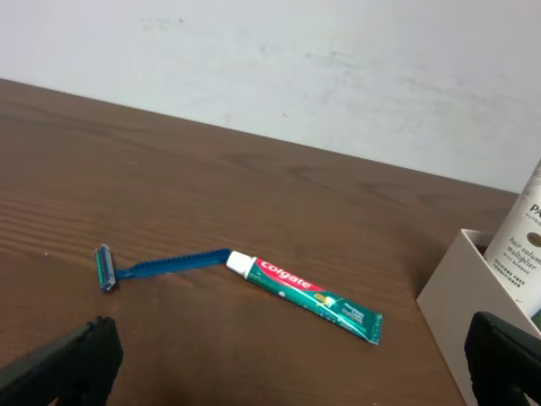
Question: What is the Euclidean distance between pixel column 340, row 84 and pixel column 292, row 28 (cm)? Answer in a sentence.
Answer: The straight-line distance between pixel column 340, row 84 and pixel column 292, row 28 is 10.9 centimeters.

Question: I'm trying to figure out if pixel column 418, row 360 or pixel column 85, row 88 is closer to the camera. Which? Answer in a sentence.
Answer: The nearer to the camera, of pixel column 418, row 360 and pixel column 85, row 88, is pixel column 418, row 360.

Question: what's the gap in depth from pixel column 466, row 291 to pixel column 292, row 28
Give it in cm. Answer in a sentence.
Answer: Compared with pixel column 466, row 291, pixel column 292, row 28 is farther from the lens by 23.8 centimeters.

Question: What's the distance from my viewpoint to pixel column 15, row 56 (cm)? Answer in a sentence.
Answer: From where the picture was taken, pixel column 15, row 56 is about 57.0 centimeters away.

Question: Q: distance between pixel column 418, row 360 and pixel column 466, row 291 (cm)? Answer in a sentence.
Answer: The 3D distance between pixel column 418, row 360 and pixel column 466, row 291 comes to 7.0 centimeters.

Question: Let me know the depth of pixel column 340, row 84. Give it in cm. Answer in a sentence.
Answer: From where the picture was taken, pixel column 340, row 84 is about 56.3 centimeters away.

